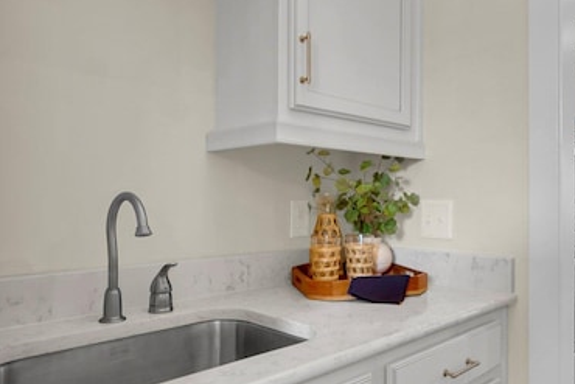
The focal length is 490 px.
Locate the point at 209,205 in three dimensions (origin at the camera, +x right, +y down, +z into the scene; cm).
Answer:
(-22, 4, 149)

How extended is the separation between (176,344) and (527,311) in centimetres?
98

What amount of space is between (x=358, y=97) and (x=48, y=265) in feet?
2.93

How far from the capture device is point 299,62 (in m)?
1.28

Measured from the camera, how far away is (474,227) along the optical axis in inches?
58.1

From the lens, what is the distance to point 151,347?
49.0 inches

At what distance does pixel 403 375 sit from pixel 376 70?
2.87 ft

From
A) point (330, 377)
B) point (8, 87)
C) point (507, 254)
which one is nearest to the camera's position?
point (330, 377)

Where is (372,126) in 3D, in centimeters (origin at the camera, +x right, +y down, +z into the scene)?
(26, -20, 147)

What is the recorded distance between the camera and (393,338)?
3.40ft

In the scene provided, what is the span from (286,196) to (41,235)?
0.72 m

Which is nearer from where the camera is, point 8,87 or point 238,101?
point 8,87

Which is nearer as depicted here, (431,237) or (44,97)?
(44,97)

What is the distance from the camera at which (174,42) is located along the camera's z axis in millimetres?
1435

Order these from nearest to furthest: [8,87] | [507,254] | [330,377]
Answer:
[330,377] → [8,87] → [507,254]

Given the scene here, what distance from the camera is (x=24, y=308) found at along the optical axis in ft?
3.90

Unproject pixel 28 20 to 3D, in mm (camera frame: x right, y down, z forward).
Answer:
(-569, -383, 1210)

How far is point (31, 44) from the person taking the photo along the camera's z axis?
1.21 m

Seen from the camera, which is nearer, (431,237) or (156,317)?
(156,317)

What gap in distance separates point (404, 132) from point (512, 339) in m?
0.71

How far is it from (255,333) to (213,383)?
1.63 feet

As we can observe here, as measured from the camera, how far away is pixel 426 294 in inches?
56.5

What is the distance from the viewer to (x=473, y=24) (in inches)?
58.4
